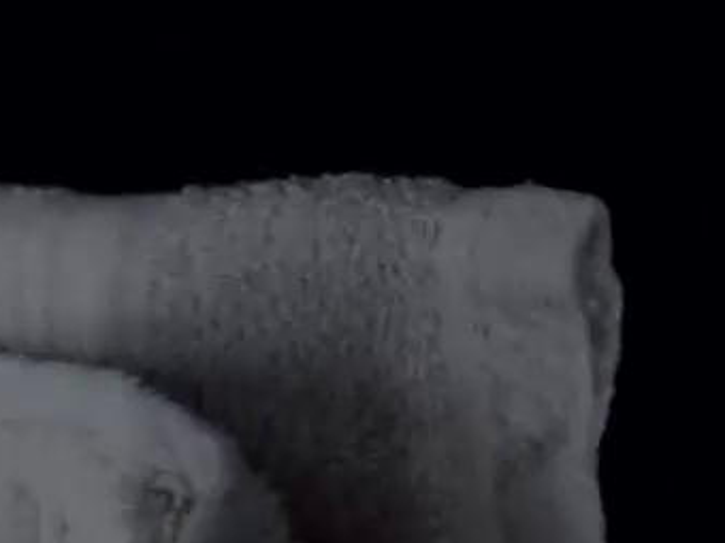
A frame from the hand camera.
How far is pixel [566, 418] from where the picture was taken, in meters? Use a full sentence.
The depth of pixel [566, 418] is 0.144 m.

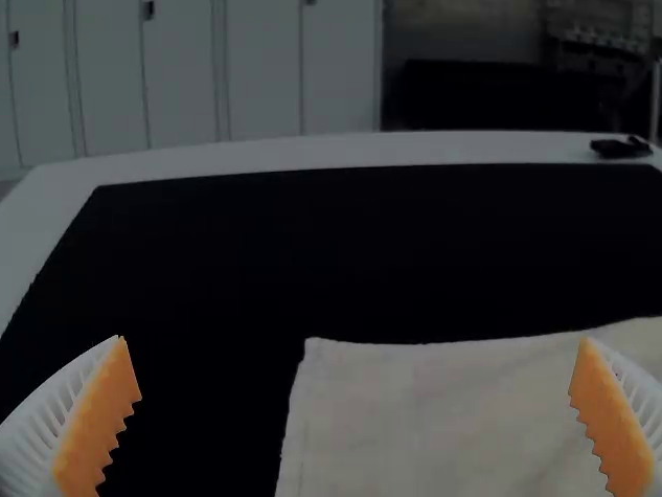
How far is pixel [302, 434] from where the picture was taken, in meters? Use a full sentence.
The depth of pixel [302, 434] is 0.366 m.

